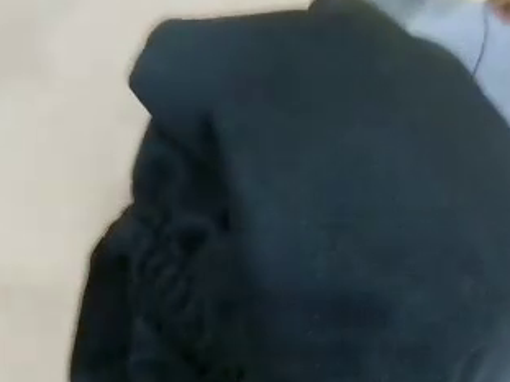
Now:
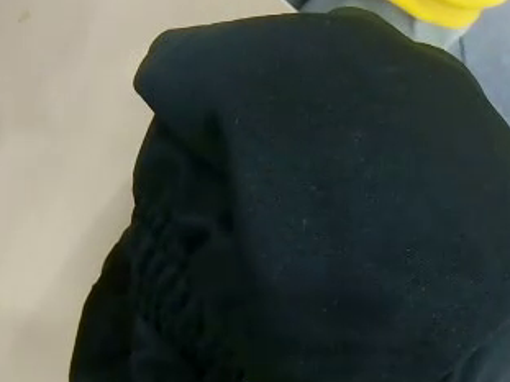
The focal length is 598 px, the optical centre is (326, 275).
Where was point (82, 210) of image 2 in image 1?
[85, 170]
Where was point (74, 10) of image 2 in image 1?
out of view
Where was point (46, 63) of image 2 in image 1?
[50, 13]
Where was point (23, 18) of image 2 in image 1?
out of view
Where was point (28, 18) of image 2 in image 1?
out of view
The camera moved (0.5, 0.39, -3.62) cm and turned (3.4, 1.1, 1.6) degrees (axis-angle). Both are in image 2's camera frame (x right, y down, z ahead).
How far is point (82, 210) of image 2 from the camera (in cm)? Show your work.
Same point in image 1: (85, 170)
Lens distortion: too large to triangulate
Estimated depth ≈ 54.7 cm
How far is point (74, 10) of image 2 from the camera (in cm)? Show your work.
Same point in image 1: out of view, so can't triangulate
Estimated depth ≈ 52.1 cm
